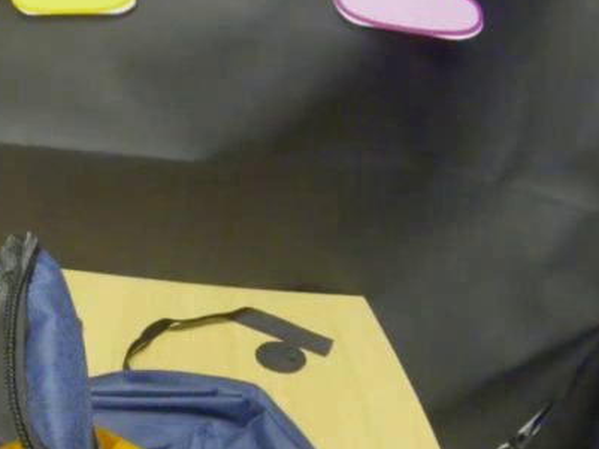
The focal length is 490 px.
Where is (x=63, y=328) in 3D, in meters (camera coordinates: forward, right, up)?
(0.120, -0.064, -0.034)

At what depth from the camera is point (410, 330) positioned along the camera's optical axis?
0.690m

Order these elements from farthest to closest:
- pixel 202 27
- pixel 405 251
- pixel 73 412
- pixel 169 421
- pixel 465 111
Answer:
pixel 405 251 > pixel 465 111 > pixel 202 27 > pixel 169 421 > pixel 73 412

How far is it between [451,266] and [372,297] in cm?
12.9

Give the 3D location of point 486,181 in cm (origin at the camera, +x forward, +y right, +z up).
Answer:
(60.6, 26.0, 6.0)

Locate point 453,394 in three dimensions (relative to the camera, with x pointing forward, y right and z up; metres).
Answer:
(0.730, 0.288, -0.301)

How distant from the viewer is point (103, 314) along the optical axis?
20.50 inches

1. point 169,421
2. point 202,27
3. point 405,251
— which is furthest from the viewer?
point 405,251

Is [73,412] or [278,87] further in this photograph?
[278,87]

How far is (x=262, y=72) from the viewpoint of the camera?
51.9 cm

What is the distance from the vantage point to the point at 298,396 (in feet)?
1.579

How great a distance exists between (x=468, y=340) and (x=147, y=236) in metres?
0.514

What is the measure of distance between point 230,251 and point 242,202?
0.080 m

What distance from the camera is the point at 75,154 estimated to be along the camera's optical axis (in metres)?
0.514

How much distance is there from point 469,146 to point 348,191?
179mm

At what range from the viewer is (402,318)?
68.6cm

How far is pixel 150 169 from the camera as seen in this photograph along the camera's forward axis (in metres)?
0.541

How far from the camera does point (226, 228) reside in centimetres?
59.9

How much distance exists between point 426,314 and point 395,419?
233mm

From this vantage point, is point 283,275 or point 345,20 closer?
point 345,20

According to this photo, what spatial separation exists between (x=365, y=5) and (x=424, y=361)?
55.2 cm

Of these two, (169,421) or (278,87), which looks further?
(278,87)

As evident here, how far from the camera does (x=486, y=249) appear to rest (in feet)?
2.099
